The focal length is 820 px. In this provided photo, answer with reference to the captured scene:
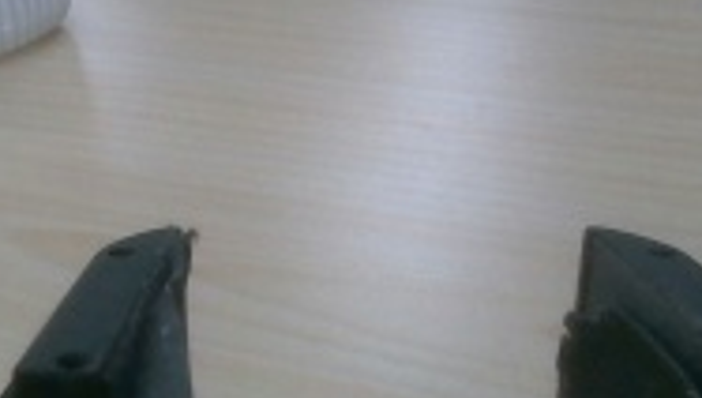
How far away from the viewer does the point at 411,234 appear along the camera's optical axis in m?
0.245

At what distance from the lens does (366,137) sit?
0.976 feet

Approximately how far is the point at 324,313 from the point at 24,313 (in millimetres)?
78

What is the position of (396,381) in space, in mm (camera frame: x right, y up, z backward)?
(10, -43, -193)

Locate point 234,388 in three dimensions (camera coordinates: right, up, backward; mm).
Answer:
(-28, -45, -190)

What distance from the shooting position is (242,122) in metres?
0.304

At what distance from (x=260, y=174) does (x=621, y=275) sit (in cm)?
19.3

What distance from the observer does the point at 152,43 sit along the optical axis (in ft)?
1.203

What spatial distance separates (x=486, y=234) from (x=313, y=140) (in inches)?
3.04

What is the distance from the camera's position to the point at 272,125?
0.303m

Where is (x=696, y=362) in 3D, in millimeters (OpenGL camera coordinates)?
(31, -15, -75)

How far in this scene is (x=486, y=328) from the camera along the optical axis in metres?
0.210

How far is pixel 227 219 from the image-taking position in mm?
249

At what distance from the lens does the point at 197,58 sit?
0.352m

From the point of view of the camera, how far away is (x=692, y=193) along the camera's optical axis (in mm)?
273
